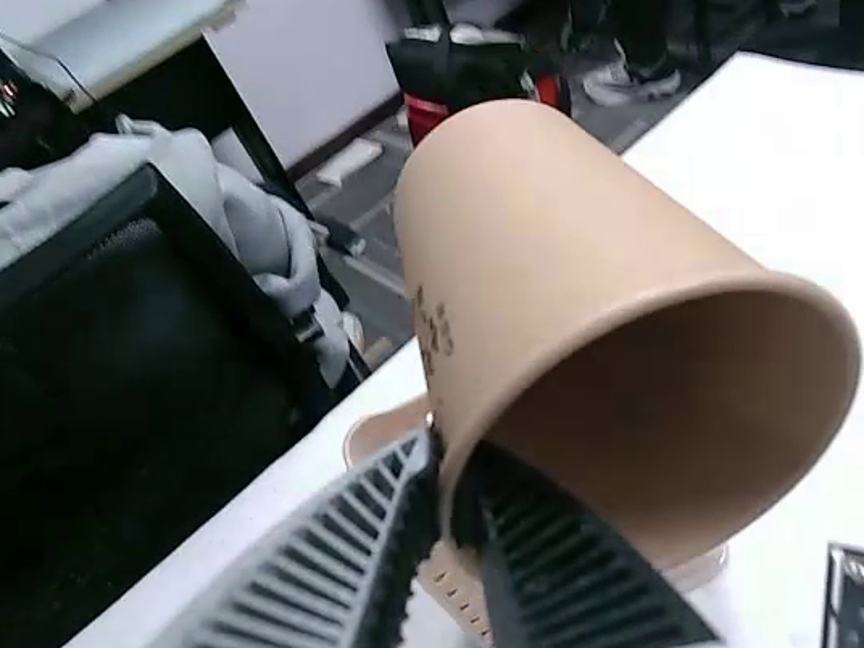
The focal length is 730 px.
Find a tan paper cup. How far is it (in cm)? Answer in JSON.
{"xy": [672, 376], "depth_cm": 16.5}
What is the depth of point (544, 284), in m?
0.11
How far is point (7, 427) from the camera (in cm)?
63.1
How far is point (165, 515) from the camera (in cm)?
75.7
